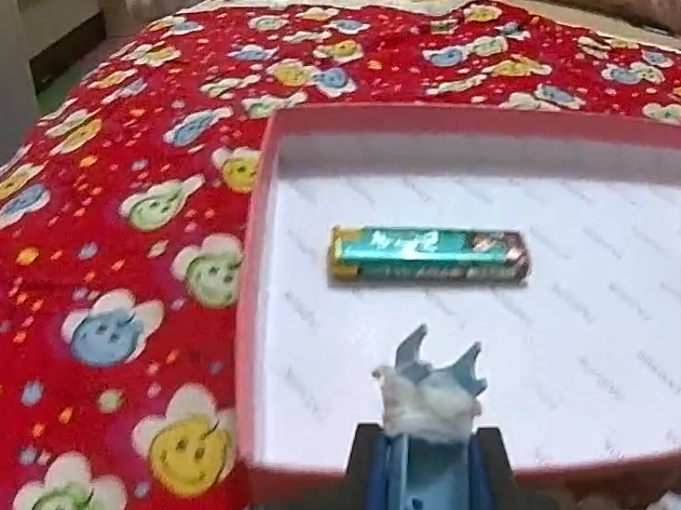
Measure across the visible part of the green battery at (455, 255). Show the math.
True size: about 8.0 cm
Edge pixels: (328, 252), (529, 257)
Size in pixels = sqrt((529 - 328)^2 + (257 - 252)^2) = 201 px
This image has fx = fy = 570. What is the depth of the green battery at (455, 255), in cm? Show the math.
Depth = focal length * true size / size in pixels = 570 * 8.0 / 201 = 22.7 cm
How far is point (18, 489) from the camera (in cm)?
14.9
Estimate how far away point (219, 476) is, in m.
0.17
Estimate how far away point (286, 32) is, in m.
0.44
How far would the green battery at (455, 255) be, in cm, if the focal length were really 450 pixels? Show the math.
Depth = focal length * true size / size in pixels = 450 * 8.0 / 201 = 17.9 cm
